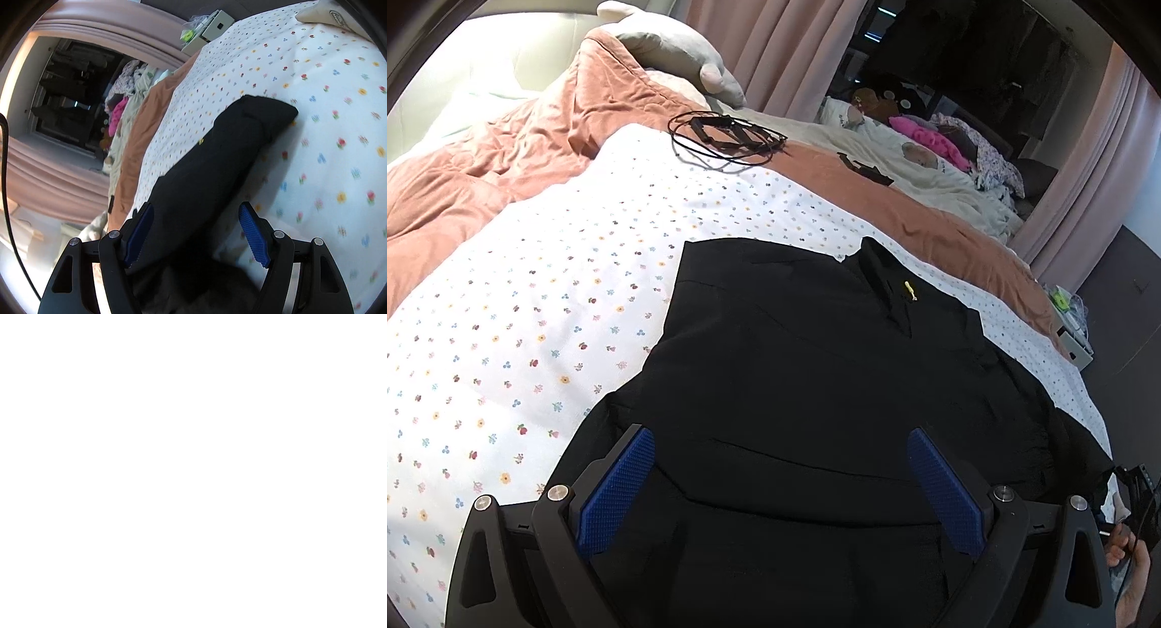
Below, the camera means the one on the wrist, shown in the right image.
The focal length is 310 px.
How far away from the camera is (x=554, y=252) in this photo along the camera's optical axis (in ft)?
0.89

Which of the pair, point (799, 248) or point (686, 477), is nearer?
point (686, 477)

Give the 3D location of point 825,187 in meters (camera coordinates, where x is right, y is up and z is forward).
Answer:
(0.096, 0.237, 0.542)

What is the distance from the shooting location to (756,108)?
3.831ft

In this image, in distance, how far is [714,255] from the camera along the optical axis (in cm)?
33.0

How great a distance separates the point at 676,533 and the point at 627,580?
0.140 feet

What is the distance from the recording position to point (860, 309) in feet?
1.16

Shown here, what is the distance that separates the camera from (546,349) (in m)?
0.20

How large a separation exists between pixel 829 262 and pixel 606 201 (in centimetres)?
32.3

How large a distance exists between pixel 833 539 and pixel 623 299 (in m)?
0.26

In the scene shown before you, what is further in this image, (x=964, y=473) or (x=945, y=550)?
(x=945, y=550)

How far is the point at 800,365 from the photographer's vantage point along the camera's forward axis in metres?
0.26

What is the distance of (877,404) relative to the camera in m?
0.26

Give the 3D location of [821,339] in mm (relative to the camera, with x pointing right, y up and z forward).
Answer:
(46, -25, 292)

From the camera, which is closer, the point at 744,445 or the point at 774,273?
the point at 744,445

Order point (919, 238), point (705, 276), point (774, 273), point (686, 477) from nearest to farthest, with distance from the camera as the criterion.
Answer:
point (686, 477)
point (705, 276)
point (774, 273)
point (919, 238)

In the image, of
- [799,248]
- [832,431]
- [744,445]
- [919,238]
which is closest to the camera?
[744,445]

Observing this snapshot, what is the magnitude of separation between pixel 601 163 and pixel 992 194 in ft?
5.55

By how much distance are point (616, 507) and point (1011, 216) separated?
6.159 ft

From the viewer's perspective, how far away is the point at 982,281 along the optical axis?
0.56m

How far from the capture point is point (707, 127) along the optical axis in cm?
51.7

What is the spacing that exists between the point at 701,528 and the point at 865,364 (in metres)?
0.21

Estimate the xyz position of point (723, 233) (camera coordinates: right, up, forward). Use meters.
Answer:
(-0.068, 0.110, 0.407)
